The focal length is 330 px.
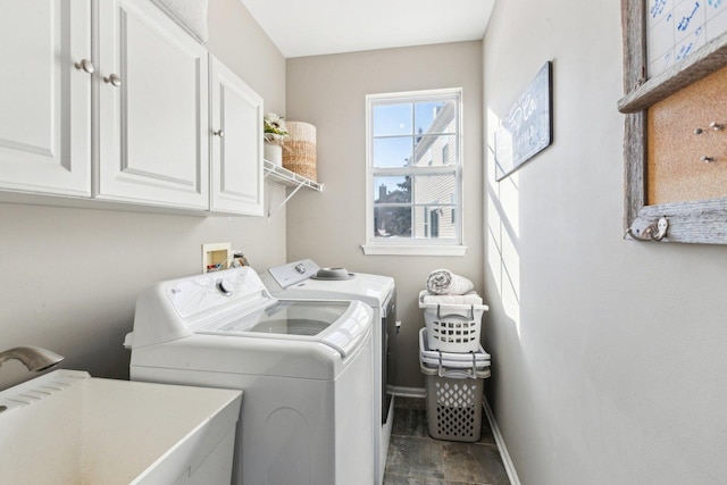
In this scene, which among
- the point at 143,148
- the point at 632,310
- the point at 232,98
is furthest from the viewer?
the point at 232,98

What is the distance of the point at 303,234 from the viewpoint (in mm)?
2863

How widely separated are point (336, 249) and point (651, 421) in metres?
2.28

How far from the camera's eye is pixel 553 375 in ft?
4.17

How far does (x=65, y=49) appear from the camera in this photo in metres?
0.76

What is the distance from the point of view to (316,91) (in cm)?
284

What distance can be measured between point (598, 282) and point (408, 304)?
1.82 meters

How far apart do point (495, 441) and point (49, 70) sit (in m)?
2.67

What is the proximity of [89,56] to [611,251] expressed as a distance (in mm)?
1416

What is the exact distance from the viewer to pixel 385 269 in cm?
274

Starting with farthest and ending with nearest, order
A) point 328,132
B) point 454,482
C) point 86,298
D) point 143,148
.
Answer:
1. point 328,132
2. point 454,482
3. point 86,298
4. point 143,148

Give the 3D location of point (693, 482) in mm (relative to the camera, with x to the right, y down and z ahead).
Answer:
(620, 451, 629)

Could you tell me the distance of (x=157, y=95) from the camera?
106 centimetres

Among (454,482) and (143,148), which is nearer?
(143,148)

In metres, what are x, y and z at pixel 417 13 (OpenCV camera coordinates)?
(0.37, -1.57, 2.29)

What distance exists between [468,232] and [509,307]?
88 centimetres

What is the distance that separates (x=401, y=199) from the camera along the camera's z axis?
283cm

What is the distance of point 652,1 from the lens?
71 cm

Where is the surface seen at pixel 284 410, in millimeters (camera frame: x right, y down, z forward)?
(-219, 467, 928)

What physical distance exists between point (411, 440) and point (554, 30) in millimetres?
2324

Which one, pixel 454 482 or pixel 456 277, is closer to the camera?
pixel 454 482

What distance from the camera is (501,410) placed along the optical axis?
209cm

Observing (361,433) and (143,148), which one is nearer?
(143,148)
